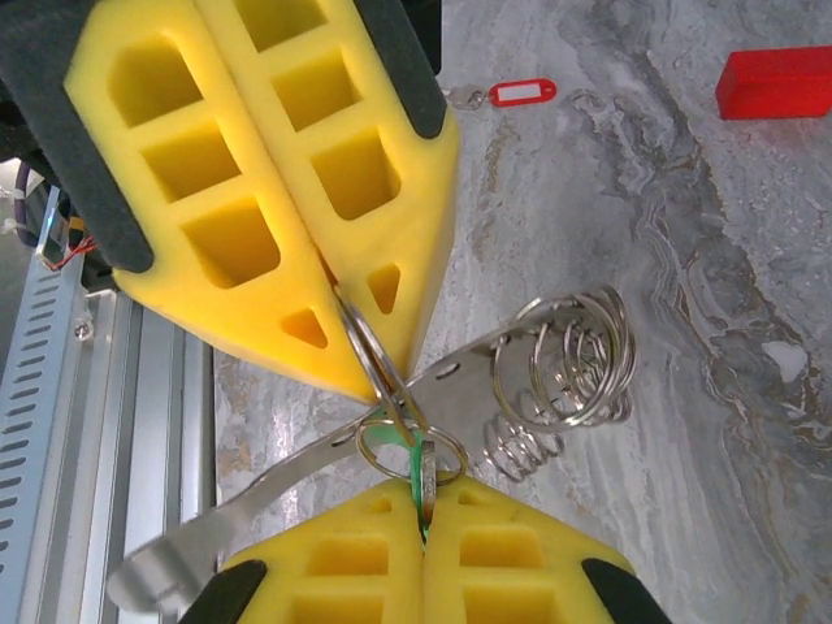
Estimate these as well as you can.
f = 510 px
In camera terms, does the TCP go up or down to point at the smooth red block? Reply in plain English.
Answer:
Per the wrist feed, pointing the jaws at the smooth red block needs a move up.
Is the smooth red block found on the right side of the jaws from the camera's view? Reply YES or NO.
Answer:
YES
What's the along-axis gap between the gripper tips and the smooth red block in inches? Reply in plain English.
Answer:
Looking down the gripper's axis, the fingertips are behind the smooth red block by 10.3 inches.
